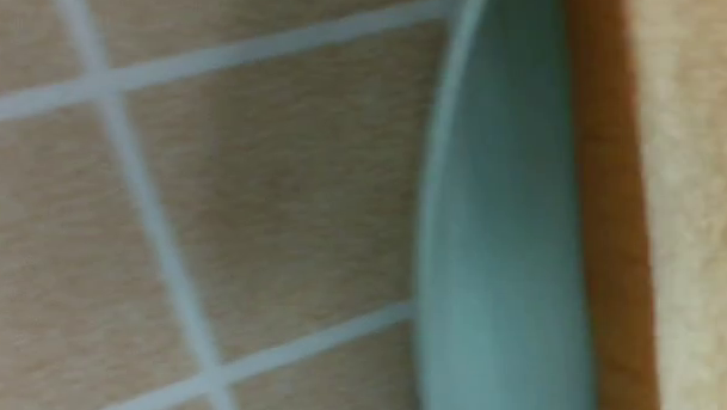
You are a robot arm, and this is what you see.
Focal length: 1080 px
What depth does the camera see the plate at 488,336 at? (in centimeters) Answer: 15.2
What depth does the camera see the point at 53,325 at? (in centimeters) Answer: 13.5
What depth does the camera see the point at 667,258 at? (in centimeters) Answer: 14.3
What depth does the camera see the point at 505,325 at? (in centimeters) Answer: 15.3
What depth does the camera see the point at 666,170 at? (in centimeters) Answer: 14.2
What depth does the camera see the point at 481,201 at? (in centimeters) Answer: 15.0
